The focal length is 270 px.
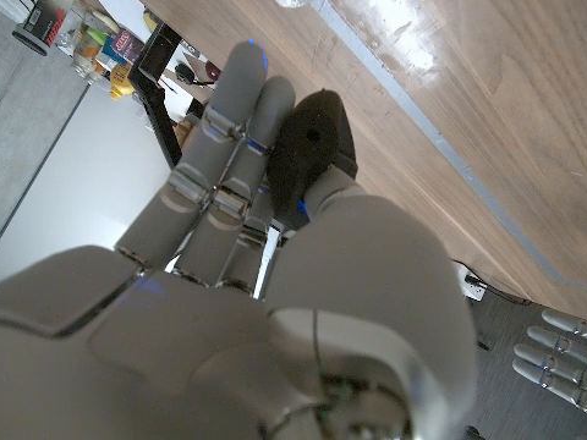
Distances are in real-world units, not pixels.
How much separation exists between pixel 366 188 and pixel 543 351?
0.359 meters

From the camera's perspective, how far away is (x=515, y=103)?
0.238 meters

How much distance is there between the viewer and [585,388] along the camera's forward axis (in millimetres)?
273

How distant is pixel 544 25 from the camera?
18.0cm

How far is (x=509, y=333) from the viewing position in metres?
1.626

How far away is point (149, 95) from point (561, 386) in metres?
0.858

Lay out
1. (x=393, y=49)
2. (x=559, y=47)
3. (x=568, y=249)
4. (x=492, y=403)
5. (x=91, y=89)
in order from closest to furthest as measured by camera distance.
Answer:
(x=559, y=47)
(x=393, y=49)
(x=568, y=249)
(x=492, y=403)
(x=91, y=89)

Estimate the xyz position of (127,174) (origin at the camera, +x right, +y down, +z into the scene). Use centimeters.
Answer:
(-119.7, -30.4, 190.7)

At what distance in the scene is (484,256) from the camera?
57.8 cm

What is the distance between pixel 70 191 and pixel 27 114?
0.617m

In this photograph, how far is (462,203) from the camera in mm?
433

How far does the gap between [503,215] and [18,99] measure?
1.764 metres

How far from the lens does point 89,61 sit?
1.032 meters

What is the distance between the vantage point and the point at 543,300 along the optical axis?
0.627 metres

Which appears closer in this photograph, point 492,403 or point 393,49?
point 393,49

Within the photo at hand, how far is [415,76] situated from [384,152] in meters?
0.158

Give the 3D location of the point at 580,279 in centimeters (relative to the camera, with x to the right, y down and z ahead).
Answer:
(45.9, 8.9, 45.5)

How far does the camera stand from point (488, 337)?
5.525 feet

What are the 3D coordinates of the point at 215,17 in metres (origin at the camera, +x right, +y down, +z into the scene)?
(-0.098, -0.234, 0.341)

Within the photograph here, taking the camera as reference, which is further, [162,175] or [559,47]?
[162,175]

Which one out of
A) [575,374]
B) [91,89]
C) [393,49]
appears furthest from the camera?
[91,89]

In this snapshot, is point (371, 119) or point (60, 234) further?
point (60, 234)

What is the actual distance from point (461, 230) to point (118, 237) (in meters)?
2.122
